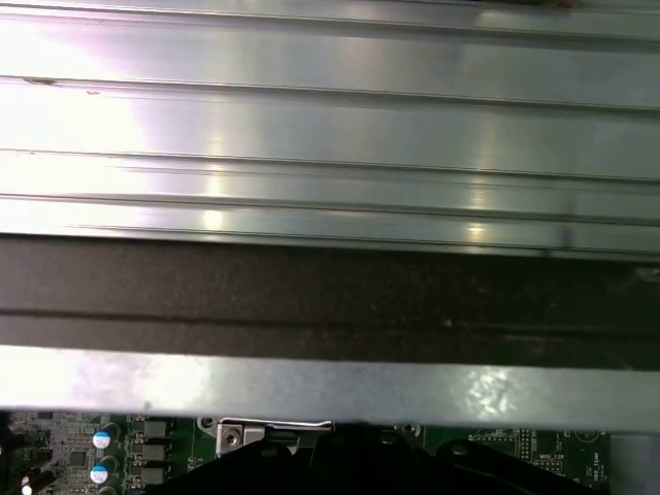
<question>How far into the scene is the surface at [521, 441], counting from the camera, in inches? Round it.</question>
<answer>8 inches</answer>
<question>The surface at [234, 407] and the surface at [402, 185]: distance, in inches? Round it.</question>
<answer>8 inches</answer>
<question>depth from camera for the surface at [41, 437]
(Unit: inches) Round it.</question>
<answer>7 inches</answer>
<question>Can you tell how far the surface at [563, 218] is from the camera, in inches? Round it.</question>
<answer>9 inches</answer>
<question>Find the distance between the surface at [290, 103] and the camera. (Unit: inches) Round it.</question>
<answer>9 inches</answer>
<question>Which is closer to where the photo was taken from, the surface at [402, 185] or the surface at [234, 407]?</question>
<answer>The surface at [234, 407]</answer>
